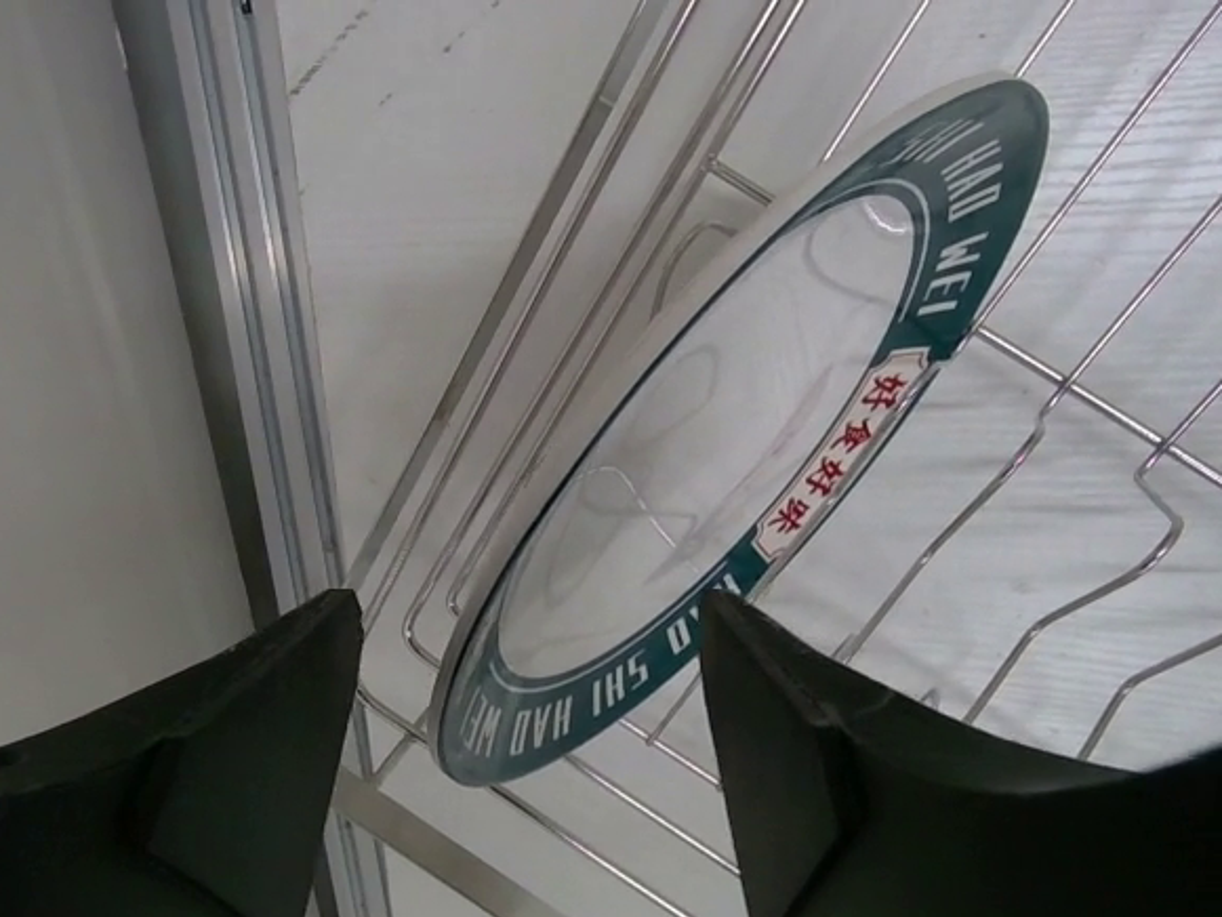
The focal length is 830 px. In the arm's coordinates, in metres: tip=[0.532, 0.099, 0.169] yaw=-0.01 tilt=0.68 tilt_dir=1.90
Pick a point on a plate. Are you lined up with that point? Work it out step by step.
Plate: pixel (714, 451)
Spot straight below the gripper: (522, 606)
Gap right in the picture ≈ 0.023 m
Gap up in the picture ≈ 0.007 m
Picture right, in the arm's axes = (cos(yaw), sin(yaw)) = (cos(-0.01), sin(-0.01)) = (1.000, -0.010)
Picture up, in the arm's axes = (-sin(yaw), cos(yaw)) = (0.010, 1.000)
Move = gap right * picture right + gap up * picture up = 0.023 * (1.000, -0.010) + 0.007 * (0.010, 1.000) = (0.023, 0.007) m
Goal = tip + move = (0.532, 0.099) + (0.023, 0.007) = (0.555, 0.106) m
Distance to move = sqrt(0.023^2 + 0.007^2) = 0.024 m
Lined up (within 0.02 m)? 0.024 >= 0.02, so no
